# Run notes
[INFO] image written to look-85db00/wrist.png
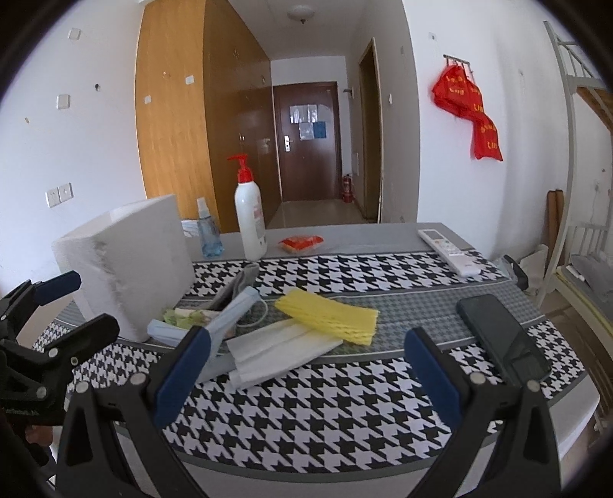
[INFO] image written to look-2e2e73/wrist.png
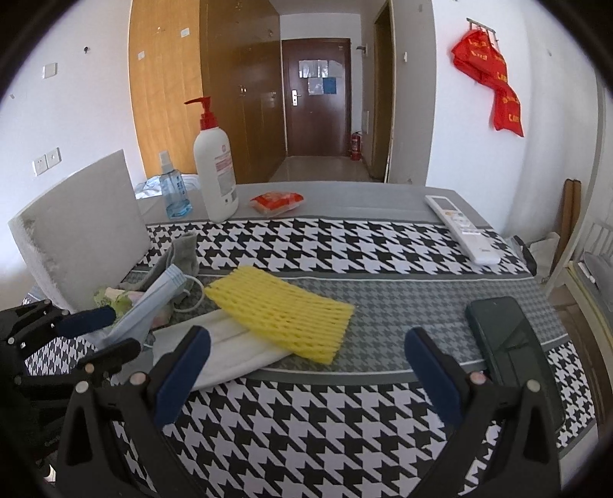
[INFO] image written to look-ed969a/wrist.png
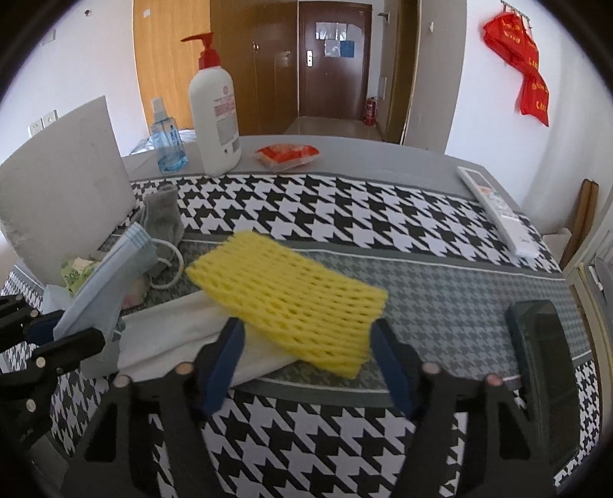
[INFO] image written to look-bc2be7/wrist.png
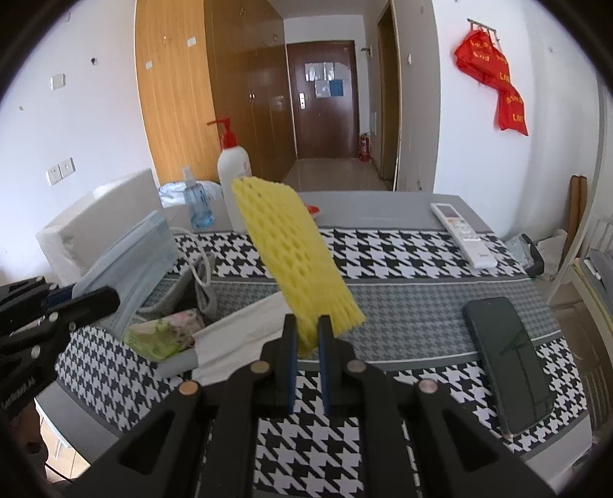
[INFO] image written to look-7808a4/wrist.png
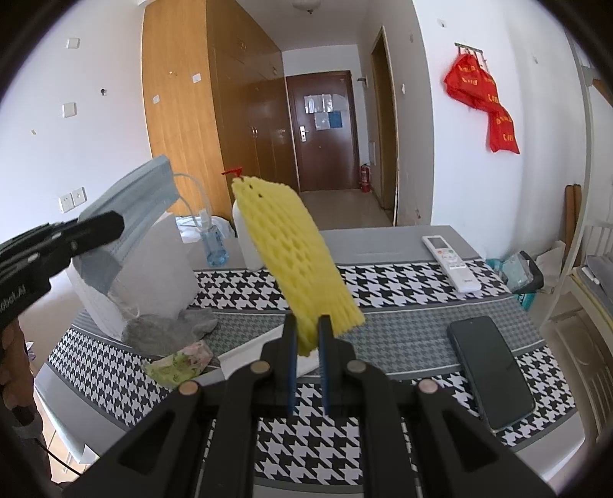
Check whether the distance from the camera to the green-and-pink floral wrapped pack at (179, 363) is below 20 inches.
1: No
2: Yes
2
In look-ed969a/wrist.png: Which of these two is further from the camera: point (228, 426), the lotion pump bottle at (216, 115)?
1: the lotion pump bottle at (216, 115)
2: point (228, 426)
1
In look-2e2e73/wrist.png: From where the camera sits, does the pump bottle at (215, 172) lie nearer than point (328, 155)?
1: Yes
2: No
1
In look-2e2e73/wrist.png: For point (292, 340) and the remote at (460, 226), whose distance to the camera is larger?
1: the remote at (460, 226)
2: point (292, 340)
1
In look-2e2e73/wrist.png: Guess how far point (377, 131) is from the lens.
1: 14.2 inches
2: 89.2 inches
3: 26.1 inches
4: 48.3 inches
2
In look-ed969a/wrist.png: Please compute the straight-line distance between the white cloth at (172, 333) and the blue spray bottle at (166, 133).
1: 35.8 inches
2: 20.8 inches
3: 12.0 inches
3
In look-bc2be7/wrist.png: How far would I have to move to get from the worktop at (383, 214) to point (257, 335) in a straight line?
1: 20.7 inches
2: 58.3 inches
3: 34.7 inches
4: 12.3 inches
4
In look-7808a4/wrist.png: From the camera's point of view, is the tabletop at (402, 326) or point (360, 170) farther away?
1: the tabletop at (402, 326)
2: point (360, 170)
2
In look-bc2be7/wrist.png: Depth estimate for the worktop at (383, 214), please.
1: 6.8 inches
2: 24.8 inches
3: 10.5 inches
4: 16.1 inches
4
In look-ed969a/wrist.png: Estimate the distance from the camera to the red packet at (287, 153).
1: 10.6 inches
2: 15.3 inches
1
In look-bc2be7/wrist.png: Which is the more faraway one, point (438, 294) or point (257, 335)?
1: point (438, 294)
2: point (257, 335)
1
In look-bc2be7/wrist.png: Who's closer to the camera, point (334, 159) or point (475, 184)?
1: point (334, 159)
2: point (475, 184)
2
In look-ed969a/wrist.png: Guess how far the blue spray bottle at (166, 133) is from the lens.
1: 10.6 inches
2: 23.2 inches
1
